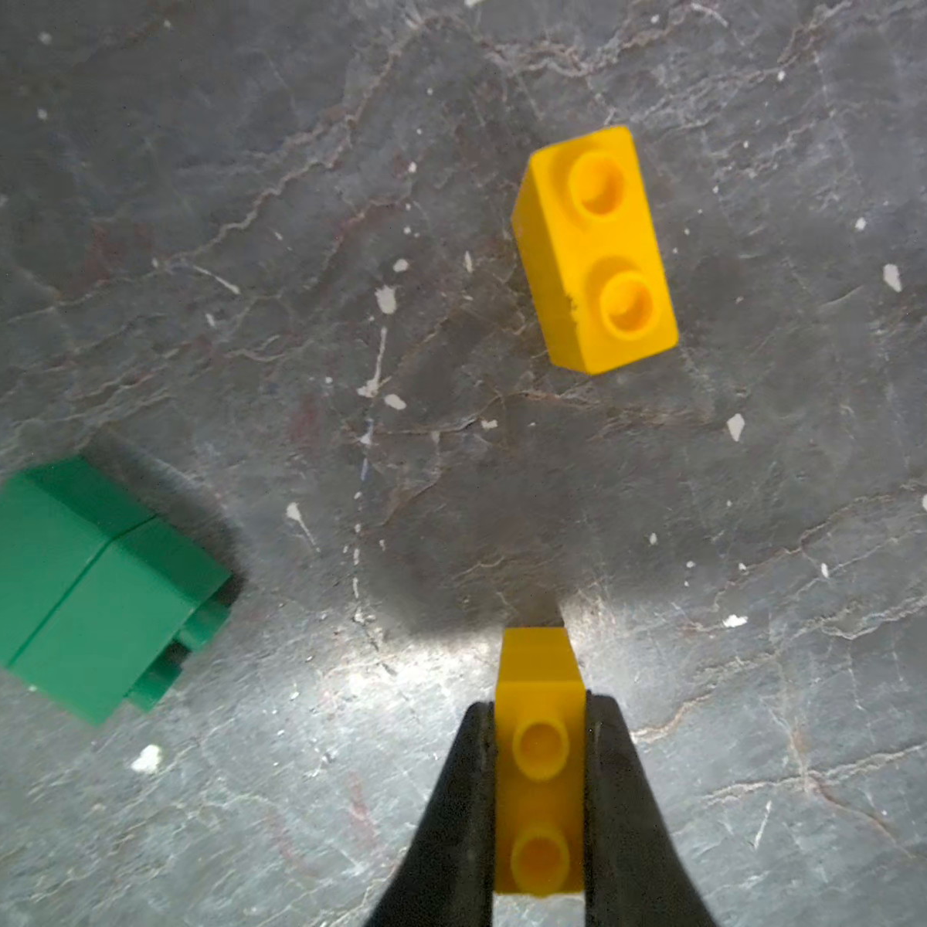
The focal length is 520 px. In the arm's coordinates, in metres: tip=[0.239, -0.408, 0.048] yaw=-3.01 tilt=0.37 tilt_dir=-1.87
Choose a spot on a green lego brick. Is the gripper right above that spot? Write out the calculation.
Green lego brick: pixel (56, 516)
Spot straight below the gripper: (541, 736)
Error right in the picture ≈ -0.087 m
Error up in the picture ≈ 0.038 m
Picture right, in the arm's axes = (cos(yaw), sin(yaw)) = (cos(-3.01), sin(-3.01)) = (-0.991, -0.131)
Picture up, in the arm's axes = (-sin(yaw), cos(yaw)) = (0.131, -0.991)
Move = error right · picture right + error up · picture up = -0.087 · (-0.991, -0.131) + 0.038 · (0.131, -0.991) = (0.091, -0.026) m
Goal = tip + move = (0.239, -0.408) + (0.091, -0.026) = (0.330, -0.434) m
Distance to move = √(0.091² + (-0.026)²) = 0.095 m
Lined up (within 0.02 m)? 0.095 ≥ 0.02, so no
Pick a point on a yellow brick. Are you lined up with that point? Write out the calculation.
Yellow brick: pixel (580, 217)
Spot straight below the gripper: (541, 736)
Error right in the picture ≈ 0.004 m
Error up in the picture ≈ 0.083 m
Picture right, in the arm's axes = (cos(yaw), sin(yaw)) = (cos(-3.01), sin(-3.01)) = (-0.991, -0.131)
Picture up, in the arm's axes = (-sin(yaw), cos(yaw)) = (0.131, -0.991)
Move = error right · picture right + error up · picture up = 0.004 · (-0.991, -0.131) + 0.083 · (0.131, -0.991) = (0.007, -0.083) m
Goal = tip + move = (0.239, -0.408) + (0.007, -0.083) = (0.246, -0.491) m
Distance to move = √(0.007² + (-0.083)²) = 0.083 m
Lined up (within 0.02 m)? 0.083 ≥ 0.02, so no
